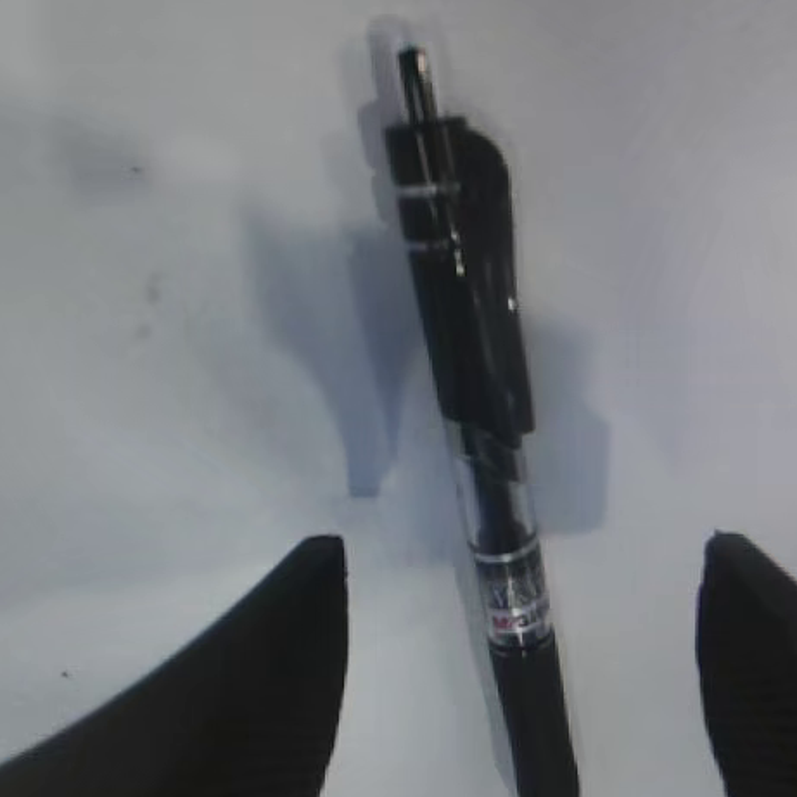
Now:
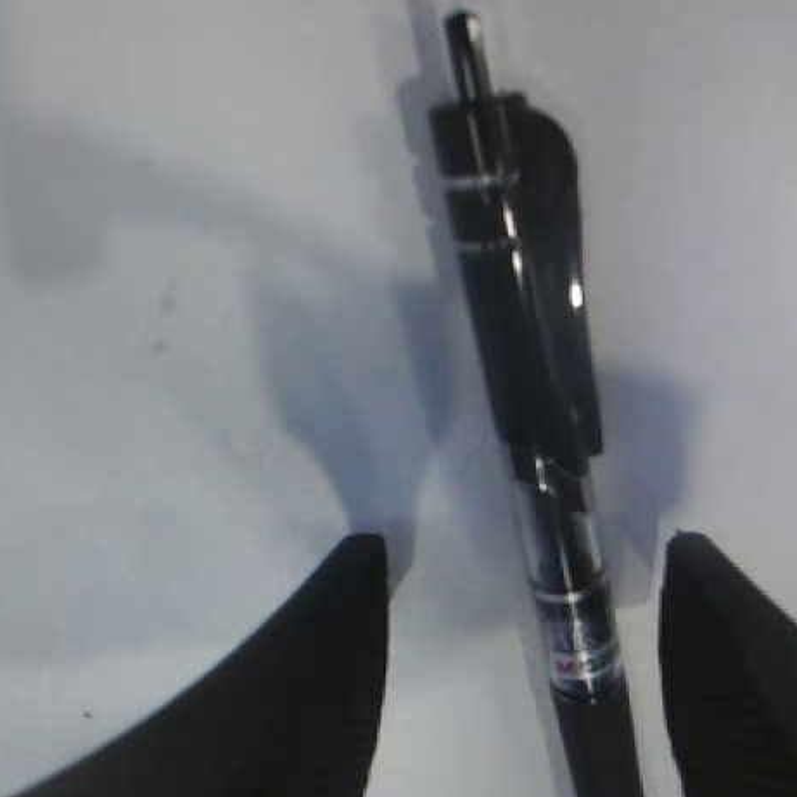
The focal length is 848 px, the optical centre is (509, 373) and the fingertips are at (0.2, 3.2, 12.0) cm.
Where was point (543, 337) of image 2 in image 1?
[481, 329]
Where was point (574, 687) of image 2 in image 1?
[508, 641]
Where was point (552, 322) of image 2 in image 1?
[489, 315]
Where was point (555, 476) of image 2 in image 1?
[492, 448]
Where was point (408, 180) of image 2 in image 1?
[367, 189]
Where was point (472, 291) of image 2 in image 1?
[420, 286]
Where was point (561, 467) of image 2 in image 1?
[496, 440]
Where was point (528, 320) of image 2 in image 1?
[468, 314]
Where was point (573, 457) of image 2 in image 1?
[507, 433]
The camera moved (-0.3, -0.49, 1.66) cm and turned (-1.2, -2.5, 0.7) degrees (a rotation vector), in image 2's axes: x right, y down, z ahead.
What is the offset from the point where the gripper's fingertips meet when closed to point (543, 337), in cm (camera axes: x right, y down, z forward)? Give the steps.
Match in image 1: (481, 329)
Lens distortion: small
With the camera's turn undone = (481, 329) rotated by (1.2, 2.5, -0.7) degrees = (517, 311)
Parallax in x = 517 - 543 = -26 px
Pixels from centre = 517 - 509 = 8 px
Depth = (focal length · move right - pixels from centre · move ahead) / parallax = (848 · (-0.3) - 8 · 1.66) / (-26) = (-254.4 - 13.28) / (-26) = -267.68 / (-26) = 10.3 cm
Right of the camera = (x - centre x) · depth / focal length = (543 - 509) · 10.3 / 848 = 0.4 cm
Down from the camera = (y - centre y) · depth / focal length = (337 - 373) · 10.3 / 848 = -0.4 cm
From the fingertips = (right, down, depth) - fingertips = (0.4, -0.4, 10.3) - (0.2, 3.2, 12.0) = (0.2, -3.6, -1.7) cm
Would closing now pinch that exact spot? no
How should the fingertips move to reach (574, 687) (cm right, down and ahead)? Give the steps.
Match in image 1: (508, 641)
Lens distortion: small
With the camera's turn undone = (508, 641) rotated by (1.2, 2.5, -0.7) degrees = (548, 622)
Parallax in y = 622 - 687 = -65 px
Pixels from centre = 622 - 373 = 249 px
Depth = (focal length · move down - pixels from centre · move ahead) / parallax = (848 · (-0.49) - 249 · 1.66) / (-65) = (-415.52 - 413.34) / (-65) = -828.86 / (-65) = 12.8 cm
Right of the camera = (x - centre x) · depth / focal length = (574 - 509) · 12.8 / 848 = 1.0 cm
Down from the camera = (y - centre y) · depth / focal length = (687 - 373) · 12.8 / 848 = 4.7 cm
From the fingertips = (right, down, depth) - fingertips = (1.0, 4.7, 12.8) - (0.2, 3.2, 12.0) = (0.8, 1.5, 0.8) cm
Would closing now pinch that exact spot? maybe
